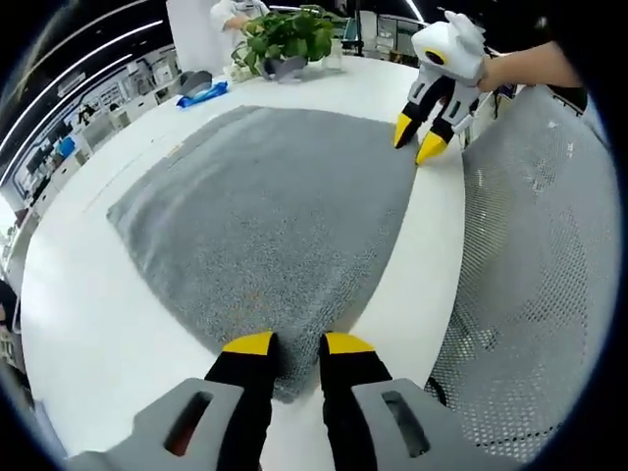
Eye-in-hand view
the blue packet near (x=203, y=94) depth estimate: 18.6 inches
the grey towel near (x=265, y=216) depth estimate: 7.0 inches
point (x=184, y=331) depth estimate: 4.8 inches
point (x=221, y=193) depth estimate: 7.9 inches
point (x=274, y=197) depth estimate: 7.5 inches
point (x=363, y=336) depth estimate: 4.6 inches
